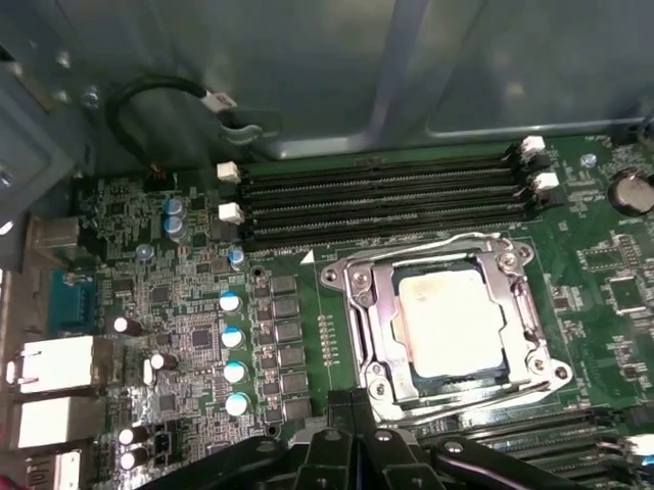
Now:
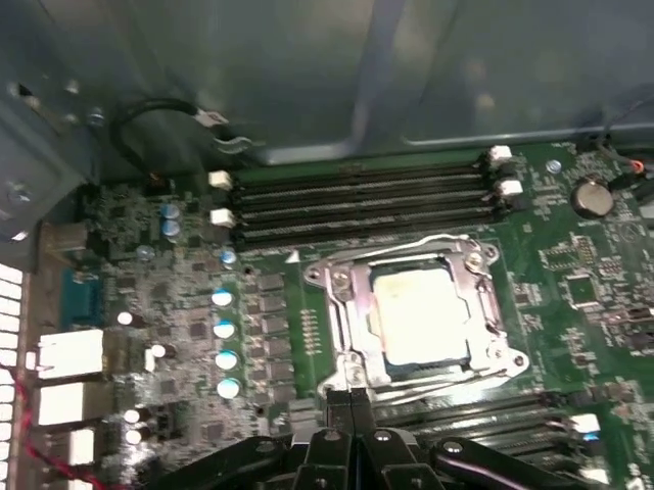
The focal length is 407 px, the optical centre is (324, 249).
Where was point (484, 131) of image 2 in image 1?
[513, 122]
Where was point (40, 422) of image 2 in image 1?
[20, 443]
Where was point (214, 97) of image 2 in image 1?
[221, 78]
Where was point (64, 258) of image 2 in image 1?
[54, 257]
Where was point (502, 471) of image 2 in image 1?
on the gripper
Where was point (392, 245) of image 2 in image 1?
[417, 244]
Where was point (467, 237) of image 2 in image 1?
[499, 235]
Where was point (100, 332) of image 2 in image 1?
[90, 339]
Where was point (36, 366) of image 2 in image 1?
[17, 379]
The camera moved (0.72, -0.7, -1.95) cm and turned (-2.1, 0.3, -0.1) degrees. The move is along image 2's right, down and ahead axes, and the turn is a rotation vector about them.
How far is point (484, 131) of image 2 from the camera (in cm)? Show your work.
Same point in image 1: (513, 122)
Lens distortion: small
Without the rotation = (513, 122) rotated by (2.1, -0.3, 0.1) degrees = (513, 106)
Parallax in x = 513 - 484 = 29 px
Pixels from centre = 513 - 324 = 189 px
Depth = (focal length · move right - pixels from centre · move ahead) / parallax = (407 · 0.72 - 189 · (-1.95)) / 29 = (293.04 - (-368.55)) / 29 = 661.59 / 29 = 22.8 cm
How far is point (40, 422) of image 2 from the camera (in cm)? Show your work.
Same point in image 1: (20, 443)
Lens distortion: small
Without the rotation = (20, 443) rotated by (2.1, -0.3, 0.1) degrees = (21, 425)
Parallax in x = 21 - 40 = -19 px
Pixels from centre = 21 - 324 = -303 px
Depth = (focal length · move right - pixels from centre · move ahead) / parallax = (407 · 0.72 - (-303) · (-1.95)) / (-19) = (293.04 - 590.85) / (-19) = -297.81 / (-19) = 15.7 cm
